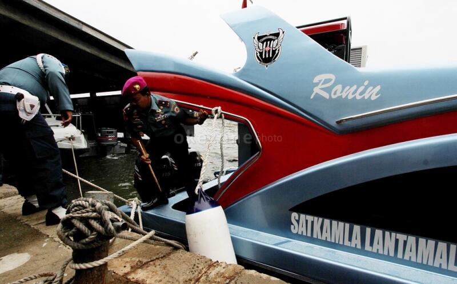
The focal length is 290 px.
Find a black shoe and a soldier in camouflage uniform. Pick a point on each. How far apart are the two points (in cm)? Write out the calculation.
Black shoe: at (154, 203), depth ≈ 304.9 cm
Soldier in camouflage uniform: at (160, 135), depth ≈ 298.0 cm
Difference in the image plane ≈ 72.3 cm
Depth difference = 304.9 − 298.0 = 6.9 cm
Straight-line distance = √(difference in the image plane² + depth difference²) = √(72.3² + 6.9²) = 72.6 cm
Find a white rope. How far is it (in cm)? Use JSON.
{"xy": [206, 157], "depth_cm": 233.1}
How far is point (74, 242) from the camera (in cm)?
159.7
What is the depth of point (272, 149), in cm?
235.9
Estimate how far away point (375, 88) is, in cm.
200.0
